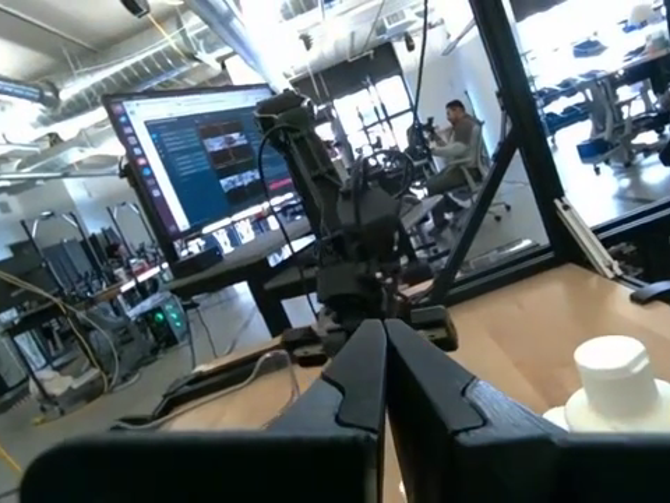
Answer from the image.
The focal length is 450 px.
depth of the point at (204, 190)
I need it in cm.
Around 136.7 cm.

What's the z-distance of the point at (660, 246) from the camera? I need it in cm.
Estimated at 70.9 cm.

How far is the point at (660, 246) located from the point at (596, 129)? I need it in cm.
I get 464.5 cm.

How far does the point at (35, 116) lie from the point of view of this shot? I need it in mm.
Roughly 4437 mm from the viewpoint.

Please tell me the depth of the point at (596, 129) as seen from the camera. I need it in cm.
Depth: 461.7 cm.

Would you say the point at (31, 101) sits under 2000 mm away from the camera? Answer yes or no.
no

